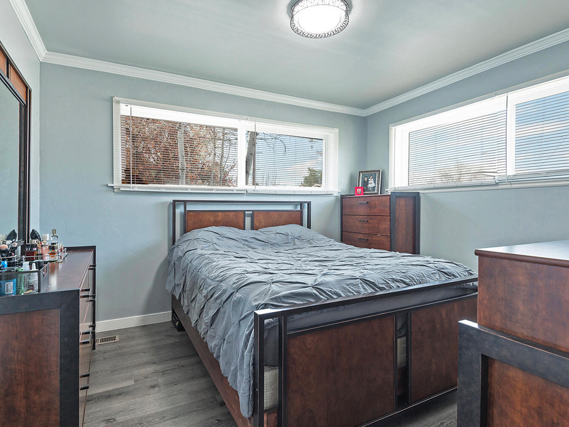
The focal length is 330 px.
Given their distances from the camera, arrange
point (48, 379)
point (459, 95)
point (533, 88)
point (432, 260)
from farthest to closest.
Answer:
1. point (459, 95)
2. point (533, 88)
3. point (432, 260)
4. point (48, 379)

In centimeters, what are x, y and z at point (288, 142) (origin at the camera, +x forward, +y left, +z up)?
(395, -5, 85)

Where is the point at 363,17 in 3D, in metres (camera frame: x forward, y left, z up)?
(2.22, -0.53, 1.32)

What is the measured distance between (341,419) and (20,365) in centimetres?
124

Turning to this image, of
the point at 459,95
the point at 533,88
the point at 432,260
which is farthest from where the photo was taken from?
the point at 459,95

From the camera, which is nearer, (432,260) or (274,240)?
(432,260)

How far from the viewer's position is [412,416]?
5.73 ft

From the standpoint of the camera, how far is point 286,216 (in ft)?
12.5

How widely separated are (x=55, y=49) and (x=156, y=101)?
33.3 inches

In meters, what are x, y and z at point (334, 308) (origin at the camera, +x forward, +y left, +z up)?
(1.48, -0.23, -0.42)

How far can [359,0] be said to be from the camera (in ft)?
6.72

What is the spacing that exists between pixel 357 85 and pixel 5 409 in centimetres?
351

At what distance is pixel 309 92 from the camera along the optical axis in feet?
12.0

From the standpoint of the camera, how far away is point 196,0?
82.0 inches

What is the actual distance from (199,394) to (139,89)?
2684 mm

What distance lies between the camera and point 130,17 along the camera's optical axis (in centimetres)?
229

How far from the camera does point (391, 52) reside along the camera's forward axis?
272 centimetres

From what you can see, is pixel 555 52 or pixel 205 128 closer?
pixel 555 52

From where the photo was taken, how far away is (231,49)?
2.70 meters

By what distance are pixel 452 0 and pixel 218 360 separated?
249cm

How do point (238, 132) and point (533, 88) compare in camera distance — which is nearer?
point (533, 88)

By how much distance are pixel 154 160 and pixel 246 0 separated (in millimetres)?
1748

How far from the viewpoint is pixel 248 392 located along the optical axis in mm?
1277
